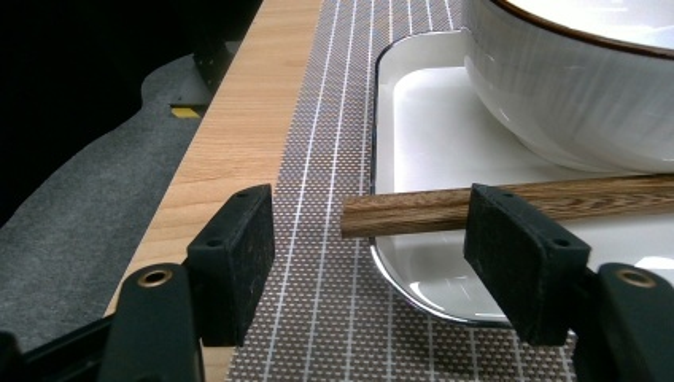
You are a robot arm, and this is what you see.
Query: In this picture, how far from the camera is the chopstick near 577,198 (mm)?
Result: 95mm from the camera.
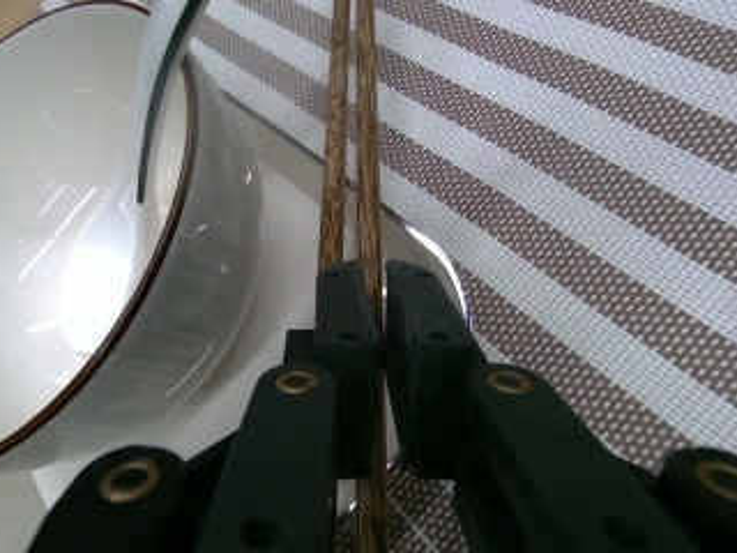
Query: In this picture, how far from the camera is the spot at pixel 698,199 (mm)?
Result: 127mm from the camera.
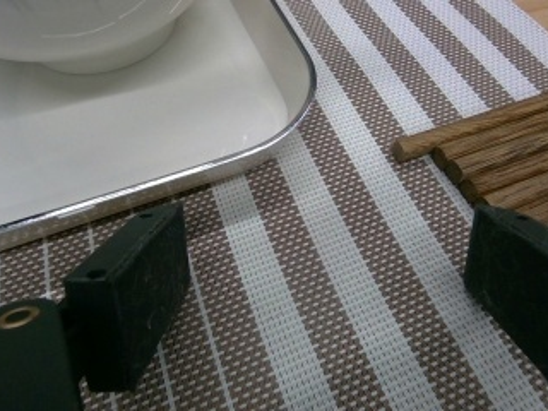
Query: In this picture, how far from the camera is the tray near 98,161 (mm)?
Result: 122mm from the camera.
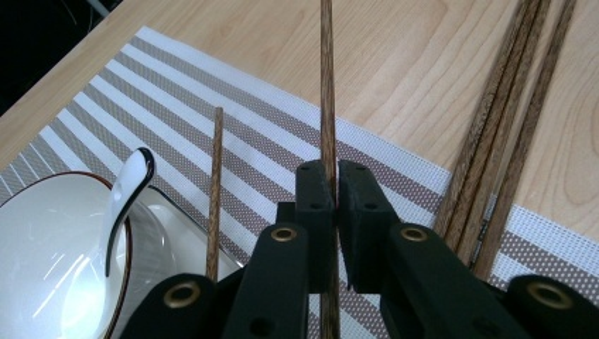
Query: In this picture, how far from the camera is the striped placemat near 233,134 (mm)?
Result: 225mm from the camera.
